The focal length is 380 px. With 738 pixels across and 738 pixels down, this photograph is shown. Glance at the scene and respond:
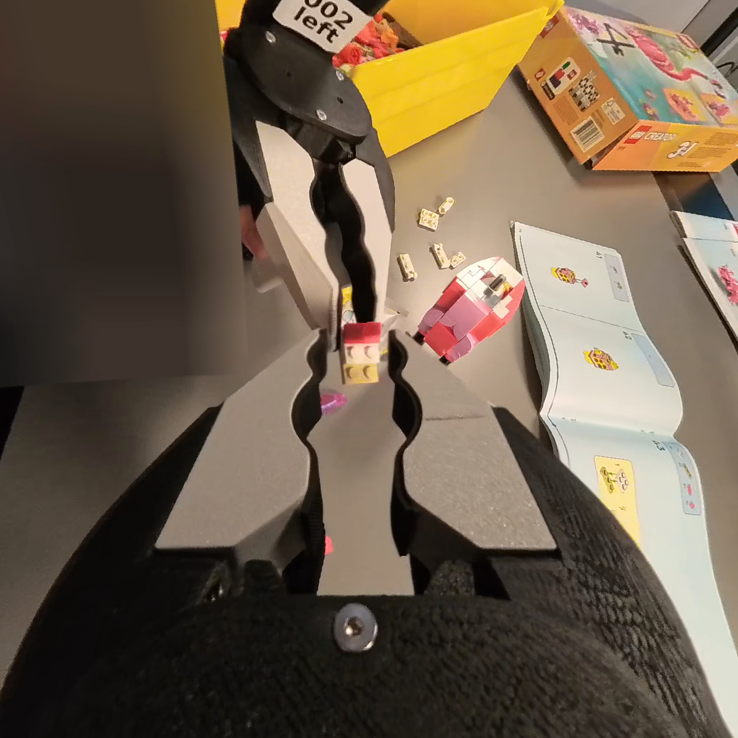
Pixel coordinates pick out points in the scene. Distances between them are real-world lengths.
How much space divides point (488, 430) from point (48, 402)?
0.225m

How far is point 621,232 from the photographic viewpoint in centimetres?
41.3

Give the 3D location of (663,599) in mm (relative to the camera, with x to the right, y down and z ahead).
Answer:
(44, 35, 59)

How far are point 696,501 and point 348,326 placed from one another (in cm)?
30.3

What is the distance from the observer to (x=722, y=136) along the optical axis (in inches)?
18.06

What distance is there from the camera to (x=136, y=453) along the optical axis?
0.196m

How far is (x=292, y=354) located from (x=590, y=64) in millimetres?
512

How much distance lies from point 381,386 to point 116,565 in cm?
20.3

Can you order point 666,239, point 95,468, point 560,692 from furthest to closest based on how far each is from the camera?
point 666,239 > point 95,468 > point 560,692

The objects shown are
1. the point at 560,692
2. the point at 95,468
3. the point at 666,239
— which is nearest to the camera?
the point at 560,692

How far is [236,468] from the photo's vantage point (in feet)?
0.255

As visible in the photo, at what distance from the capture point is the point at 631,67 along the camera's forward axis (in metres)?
0.430

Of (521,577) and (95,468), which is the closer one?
(521,577)

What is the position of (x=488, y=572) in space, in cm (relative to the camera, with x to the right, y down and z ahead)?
(1.9, 3.4, 6.3)

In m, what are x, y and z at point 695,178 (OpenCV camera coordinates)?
(0.433, -0.254, 0.516)

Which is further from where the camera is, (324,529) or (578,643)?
(324,529)

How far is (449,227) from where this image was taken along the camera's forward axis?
338 mm

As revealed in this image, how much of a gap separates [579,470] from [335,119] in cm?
26.3

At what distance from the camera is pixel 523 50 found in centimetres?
37.2

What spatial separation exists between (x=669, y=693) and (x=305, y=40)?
261mm

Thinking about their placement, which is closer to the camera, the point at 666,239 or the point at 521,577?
the point at 521,577

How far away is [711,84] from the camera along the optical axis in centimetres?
48.7

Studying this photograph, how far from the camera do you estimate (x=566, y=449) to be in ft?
0.870
